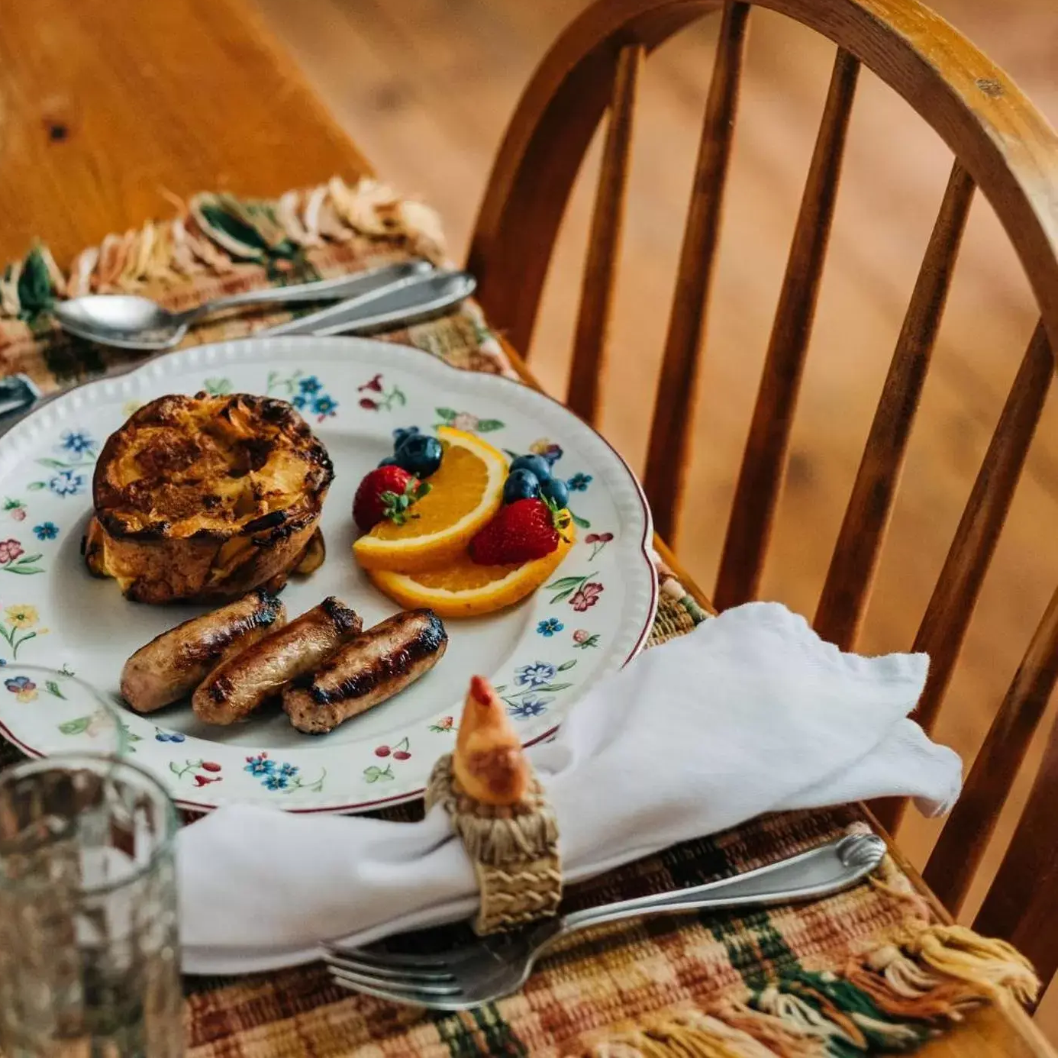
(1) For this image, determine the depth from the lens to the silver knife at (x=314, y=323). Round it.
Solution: 107 centimetres
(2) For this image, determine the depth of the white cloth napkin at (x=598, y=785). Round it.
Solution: 84 centimetres
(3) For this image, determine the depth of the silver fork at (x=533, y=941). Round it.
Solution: 82 centimetres
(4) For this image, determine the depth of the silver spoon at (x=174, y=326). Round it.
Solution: 108 centimetres
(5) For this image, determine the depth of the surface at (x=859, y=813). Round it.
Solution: 87 centimetres
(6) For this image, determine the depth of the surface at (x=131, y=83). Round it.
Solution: 121 centimetres
